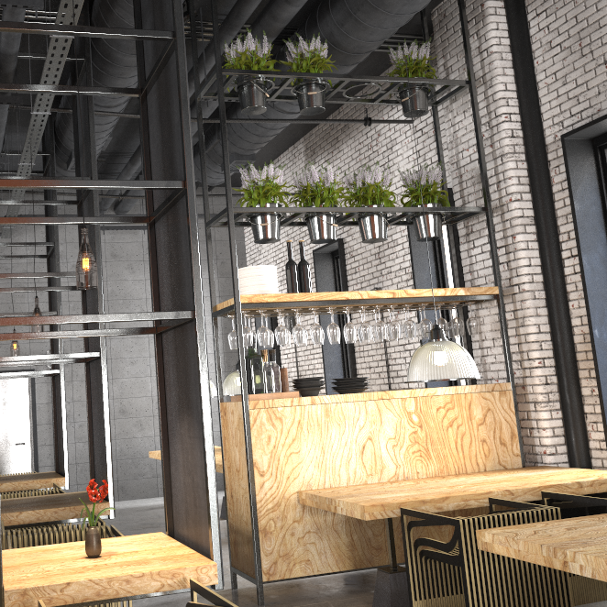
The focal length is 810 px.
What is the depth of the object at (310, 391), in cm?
643.5
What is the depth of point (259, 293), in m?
6.442
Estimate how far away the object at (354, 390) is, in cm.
651.2
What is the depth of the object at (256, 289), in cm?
646.7
